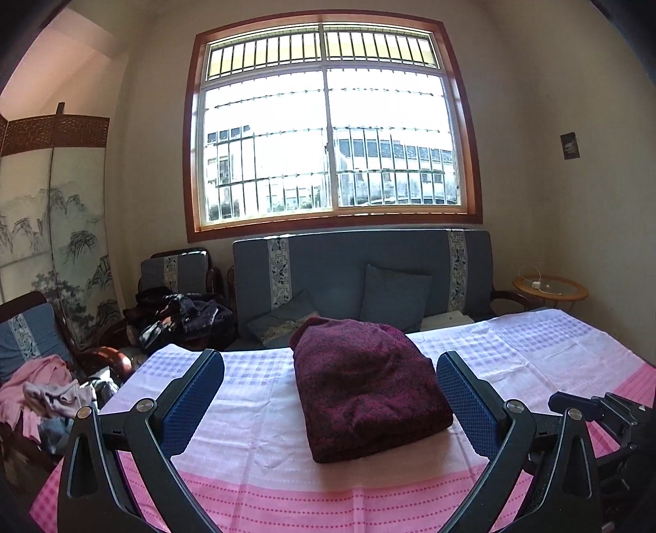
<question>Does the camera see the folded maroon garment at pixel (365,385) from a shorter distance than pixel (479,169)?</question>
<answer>Yes.</answer>
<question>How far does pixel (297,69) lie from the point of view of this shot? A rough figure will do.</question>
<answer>145 centimeters.</answer>
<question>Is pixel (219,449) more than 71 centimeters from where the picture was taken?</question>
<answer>No.</answer>
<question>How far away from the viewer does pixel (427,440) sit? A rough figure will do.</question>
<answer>31 centimeters.</answer>
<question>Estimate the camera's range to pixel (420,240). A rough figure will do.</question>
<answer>138 centimeters.</answer>
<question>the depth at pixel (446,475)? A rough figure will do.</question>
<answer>23 centimeters.</answer>
